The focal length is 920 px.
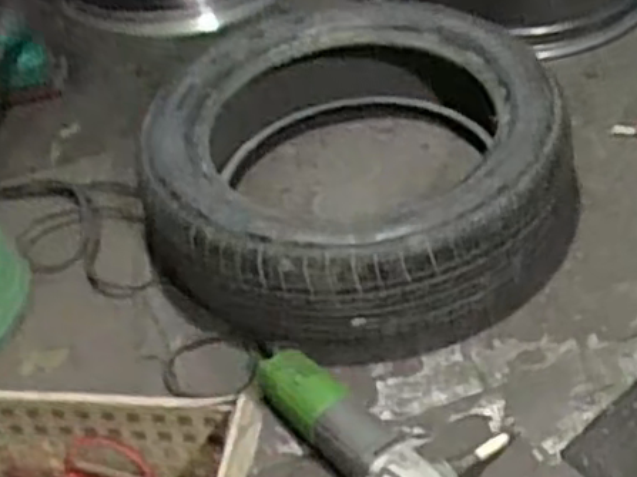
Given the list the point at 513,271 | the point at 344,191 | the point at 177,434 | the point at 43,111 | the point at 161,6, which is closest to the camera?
the point at 177,434

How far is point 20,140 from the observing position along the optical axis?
1379 millimetres

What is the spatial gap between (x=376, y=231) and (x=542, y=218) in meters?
0.18

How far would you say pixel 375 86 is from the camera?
1282 millimetres

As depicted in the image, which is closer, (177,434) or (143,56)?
(177,434)

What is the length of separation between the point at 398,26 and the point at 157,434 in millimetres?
643

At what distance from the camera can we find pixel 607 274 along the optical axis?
1.06 meters

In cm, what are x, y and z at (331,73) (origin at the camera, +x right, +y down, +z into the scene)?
(2.2, -23.0, 129.9)

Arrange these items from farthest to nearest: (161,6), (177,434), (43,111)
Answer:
(161,6) → (43,111) → (177,434)

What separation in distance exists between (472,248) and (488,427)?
18.2 centimetres

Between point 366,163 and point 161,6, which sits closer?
point 366,163

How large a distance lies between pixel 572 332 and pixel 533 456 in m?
0.17

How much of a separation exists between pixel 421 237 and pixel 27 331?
494 mm

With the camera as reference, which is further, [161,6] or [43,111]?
[161,6]

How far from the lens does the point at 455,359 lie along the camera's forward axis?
38.09 inches

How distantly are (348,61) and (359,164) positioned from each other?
144 mm

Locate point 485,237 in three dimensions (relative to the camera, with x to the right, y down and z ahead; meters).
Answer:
(0.172, -0.001, 0.925)

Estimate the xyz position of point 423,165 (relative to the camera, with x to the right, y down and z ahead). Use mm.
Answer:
(151, -102, 1283)

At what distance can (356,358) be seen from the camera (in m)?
1.02

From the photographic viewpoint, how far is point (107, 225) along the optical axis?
3.988 feet

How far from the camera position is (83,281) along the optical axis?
113.5 centimetres

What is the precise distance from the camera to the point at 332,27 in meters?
1.26

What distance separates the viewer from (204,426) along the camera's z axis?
2.724ft
